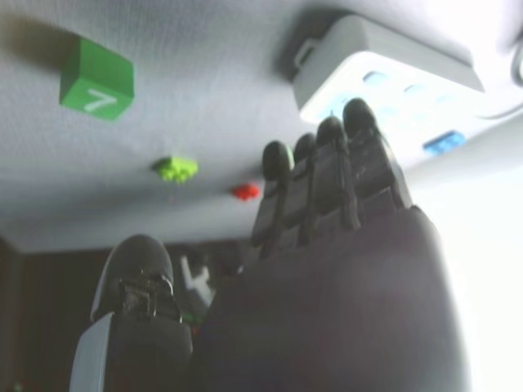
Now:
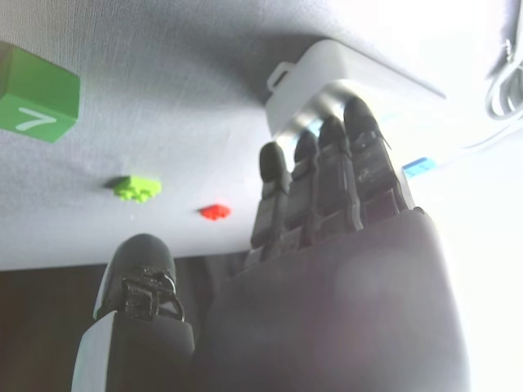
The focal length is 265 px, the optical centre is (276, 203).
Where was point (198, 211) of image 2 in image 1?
[230, 191]
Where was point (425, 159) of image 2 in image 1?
[453, 133]
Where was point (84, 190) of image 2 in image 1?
[131, 171]
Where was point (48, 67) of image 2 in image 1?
[108, 54]
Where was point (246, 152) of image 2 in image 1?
[274, 130]
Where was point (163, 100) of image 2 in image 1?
[201, 81]
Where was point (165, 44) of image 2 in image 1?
[204, 28]
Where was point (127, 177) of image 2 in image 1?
[169, 157]
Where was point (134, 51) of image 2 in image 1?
[178, 36]
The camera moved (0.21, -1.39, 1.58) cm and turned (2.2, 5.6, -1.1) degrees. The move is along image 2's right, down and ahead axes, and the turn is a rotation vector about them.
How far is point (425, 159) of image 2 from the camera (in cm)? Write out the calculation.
Match in image 1: (453, 133)
Lens distortion: small
With the camera's turn undone = (453, 133) rotated by (-2.2, -5.6, 1.1) degrees = (418, 150)
Parallax in y = 150 − 159 = -9 px, too small to triangulate
Depth ≈ 35.2 cm
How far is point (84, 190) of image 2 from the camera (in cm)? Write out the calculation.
Match in image 1: (131, 171)
Lens distortion: small
With the camera's turn undone = (131, 171) rotated by (-2.2, -5.6, 1.1) degrees = (97, 176)
Parallax in y = 176 − 190 = -14 px
Pixels from centre = 176 − 203 = -27 px
Depth = (focal length × move down − pixels from centre × move ahead) ÷ parallax = (265 × (-1.39) − (-27) × 1.58) ÷ (-14) = (-368.35 − (-42.66)) ÷ (-14) = -325.69 ÷ (-14) = 23.3 cm
